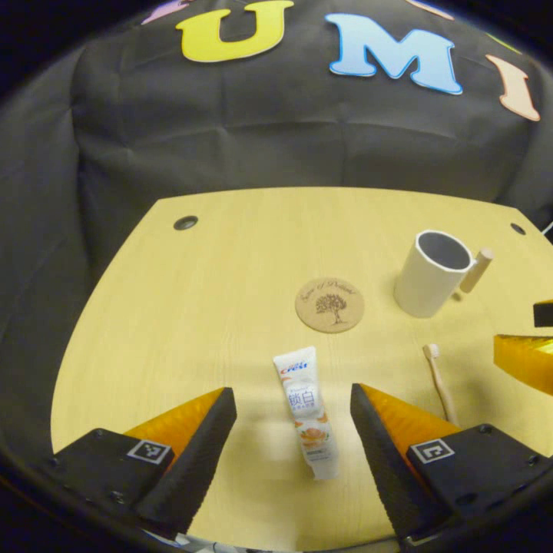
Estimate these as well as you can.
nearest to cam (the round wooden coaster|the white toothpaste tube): The white toothpaste tube
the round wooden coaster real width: 4 in
